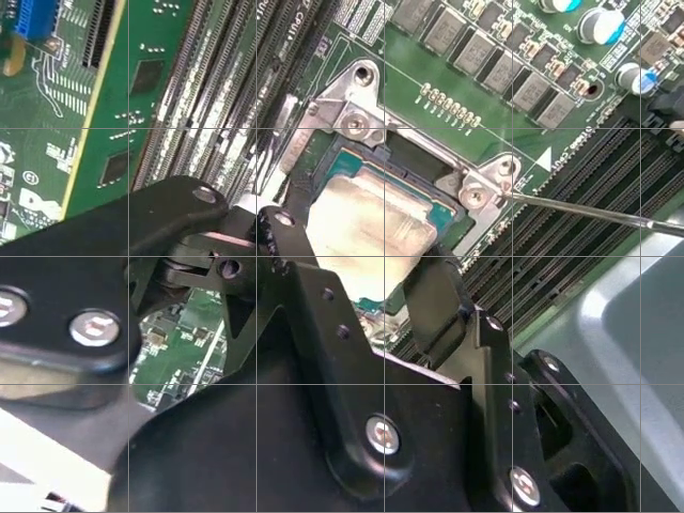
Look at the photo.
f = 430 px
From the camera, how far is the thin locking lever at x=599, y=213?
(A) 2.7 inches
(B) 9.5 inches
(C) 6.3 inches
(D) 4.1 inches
D
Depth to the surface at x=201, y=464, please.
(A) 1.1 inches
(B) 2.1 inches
B
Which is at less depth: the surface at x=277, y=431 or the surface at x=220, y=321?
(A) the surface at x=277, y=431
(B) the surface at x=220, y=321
A
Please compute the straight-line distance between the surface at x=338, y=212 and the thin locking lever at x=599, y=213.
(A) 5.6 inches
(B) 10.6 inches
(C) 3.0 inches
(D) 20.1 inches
C
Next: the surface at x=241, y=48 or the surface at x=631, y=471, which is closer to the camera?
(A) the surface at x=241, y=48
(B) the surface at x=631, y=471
B
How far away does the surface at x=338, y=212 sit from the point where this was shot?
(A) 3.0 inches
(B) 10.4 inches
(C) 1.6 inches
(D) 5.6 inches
D
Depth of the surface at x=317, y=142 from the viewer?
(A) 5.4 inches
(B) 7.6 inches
A
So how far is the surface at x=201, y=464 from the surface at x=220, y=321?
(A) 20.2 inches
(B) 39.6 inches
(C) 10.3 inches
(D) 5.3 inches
D
